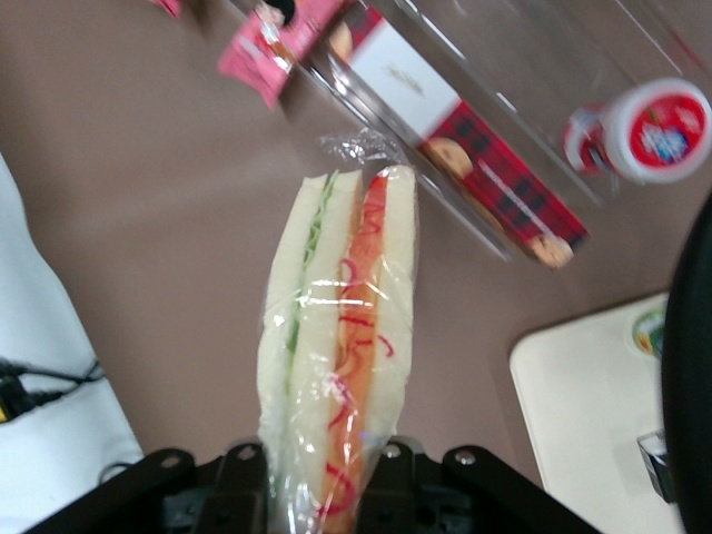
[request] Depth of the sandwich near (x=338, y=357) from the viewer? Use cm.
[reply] The camera is 11.4 cm from the sandwich near (x=338, y=357).
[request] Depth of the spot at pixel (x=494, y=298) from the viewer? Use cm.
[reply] The camera is 45.5 cm from the spot at pixel (x=494, y=298).
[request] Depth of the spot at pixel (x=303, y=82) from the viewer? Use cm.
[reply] The camera is 40.8 cm from the spot at pixel (x=303, y=82).
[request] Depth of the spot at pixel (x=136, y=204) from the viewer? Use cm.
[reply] The camera is 44.1 cm from the spot at pixel (x=136, y=204).
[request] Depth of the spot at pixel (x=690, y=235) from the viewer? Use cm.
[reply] The camera is 17.1 cm from the spot at pixel (x=690, y=235).
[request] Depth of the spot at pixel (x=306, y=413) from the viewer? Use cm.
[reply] The camera is 10.7 cm from the spot at pixel (x=306, y=413).
